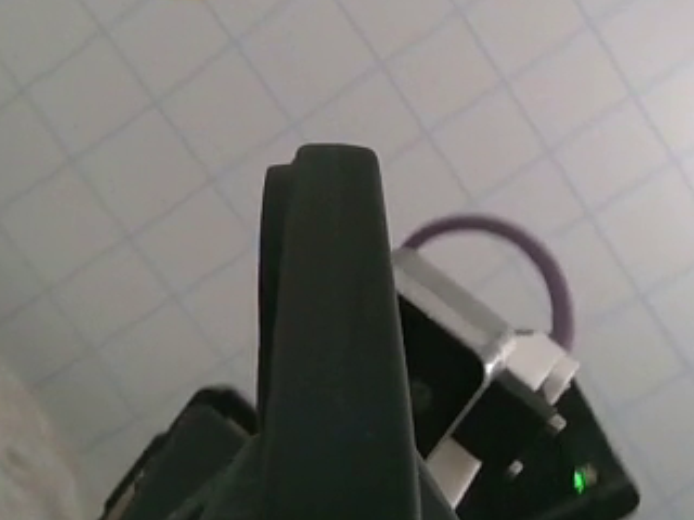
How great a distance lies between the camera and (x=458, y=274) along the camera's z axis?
70.6 cm

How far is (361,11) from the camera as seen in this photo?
0.647 m

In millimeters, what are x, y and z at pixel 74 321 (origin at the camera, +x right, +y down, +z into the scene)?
(-233, 52, 726)

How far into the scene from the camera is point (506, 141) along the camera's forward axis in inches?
26.50

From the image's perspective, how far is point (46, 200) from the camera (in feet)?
2.286

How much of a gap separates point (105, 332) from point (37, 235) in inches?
3.96

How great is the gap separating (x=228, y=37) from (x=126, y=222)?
6.88 inches

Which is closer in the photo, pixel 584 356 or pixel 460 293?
pixel 460 293

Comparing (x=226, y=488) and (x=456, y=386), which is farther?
(x=456, y=386)

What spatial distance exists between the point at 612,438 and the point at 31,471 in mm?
469

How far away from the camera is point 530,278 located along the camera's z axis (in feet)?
2.311

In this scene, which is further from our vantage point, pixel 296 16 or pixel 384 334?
pixel 296 16

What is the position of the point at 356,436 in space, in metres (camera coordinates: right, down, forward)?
(0.001, 0.014, 0.070)

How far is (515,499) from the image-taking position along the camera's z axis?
293mm

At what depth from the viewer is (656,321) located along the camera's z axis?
71.1 centimetres

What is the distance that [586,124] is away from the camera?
66.7cm

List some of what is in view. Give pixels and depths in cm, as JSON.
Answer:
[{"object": "phone case", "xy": [330, 397], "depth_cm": 7.2}]
